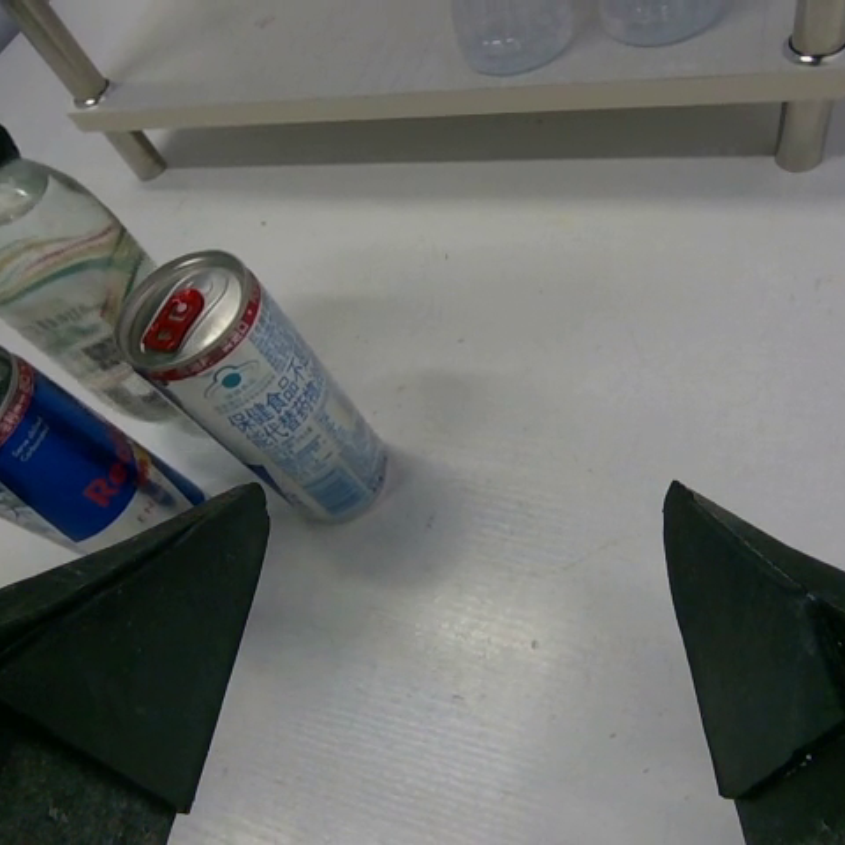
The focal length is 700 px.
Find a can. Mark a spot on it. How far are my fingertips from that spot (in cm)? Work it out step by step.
Where the fingertips would meet: at (462, 505), depth ~ 14.9 cm
Can: at (0, 439), depth ~ 23.2 cm
Forward = object depth - fingertip depth = 23.2 - 14.9 = 8.3 cm
Right of the fingertips ~ -15.9 cm
Down from the fingertips ~ -1.2 cm
Straight-line distance = sqrt(forward**2 + right**2 + down**2) = sqrt(8.3**2 + (-15.9)**2 + (-1.2)**2) = 18.0 cm
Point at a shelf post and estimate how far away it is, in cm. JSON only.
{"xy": [46, 39], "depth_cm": 43.8}
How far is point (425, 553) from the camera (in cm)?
31.4
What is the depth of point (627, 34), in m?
0.359
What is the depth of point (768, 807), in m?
0.092
